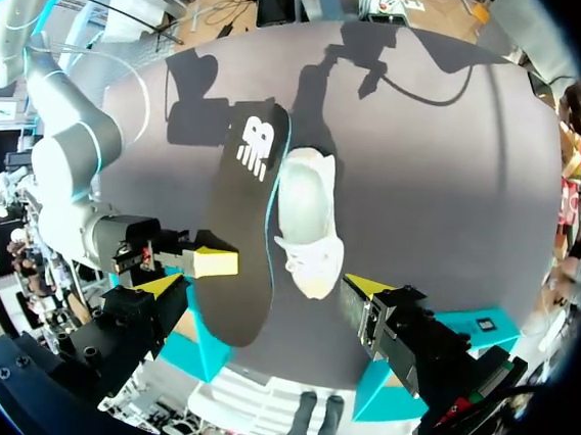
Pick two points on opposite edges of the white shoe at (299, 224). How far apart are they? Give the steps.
Actual size ≈ 8.4 cm
Endpoints: (279, 226), (334, 221)
Size in the image = √((334 − 279)² + (226 − 221)²) = 55 px
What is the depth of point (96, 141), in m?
0.258
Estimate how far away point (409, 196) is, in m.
0.345
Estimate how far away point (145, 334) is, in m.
0.061
